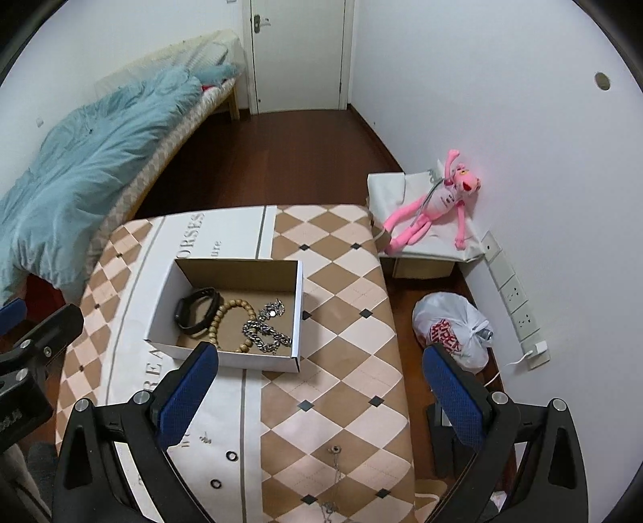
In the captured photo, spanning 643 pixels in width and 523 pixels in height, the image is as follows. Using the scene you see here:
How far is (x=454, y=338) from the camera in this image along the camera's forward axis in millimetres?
567

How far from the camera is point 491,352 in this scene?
64.2cm

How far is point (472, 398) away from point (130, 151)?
2.808 ft

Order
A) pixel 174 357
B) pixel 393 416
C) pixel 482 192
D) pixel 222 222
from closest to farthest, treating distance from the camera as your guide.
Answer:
pixel 393 416, pixel 174 357, pixel 222 222, pixel 482 192

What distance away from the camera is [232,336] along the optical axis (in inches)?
11.93

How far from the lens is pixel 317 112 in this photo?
1973mm

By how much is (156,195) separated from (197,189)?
0.962 ft

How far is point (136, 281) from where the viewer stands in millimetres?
348

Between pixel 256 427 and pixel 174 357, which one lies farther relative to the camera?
pixel 174 357

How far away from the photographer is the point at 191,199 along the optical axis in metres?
1.178

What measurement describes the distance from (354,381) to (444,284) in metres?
0.743

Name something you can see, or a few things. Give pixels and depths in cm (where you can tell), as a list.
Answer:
- pendant [334, 463]: 21.7 cm
- black band [198, 310]
- pink plush toy [436, 205]: 74.5 cm
- wooden bead bracelet [235, 326]
- silver chain [268, 332]
- white plastic bag [452, 330]: 57.4 cm

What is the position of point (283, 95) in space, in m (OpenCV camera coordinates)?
(-0.336, -1.645, 1.847)

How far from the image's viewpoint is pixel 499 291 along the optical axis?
0.614 metres

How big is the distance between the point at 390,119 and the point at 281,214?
4.019 ft

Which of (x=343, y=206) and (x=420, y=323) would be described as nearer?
(x=343, y=206)

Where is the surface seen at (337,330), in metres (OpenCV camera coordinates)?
(0.023, 0.073, 0.315)

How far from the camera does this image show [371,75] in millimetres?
1312
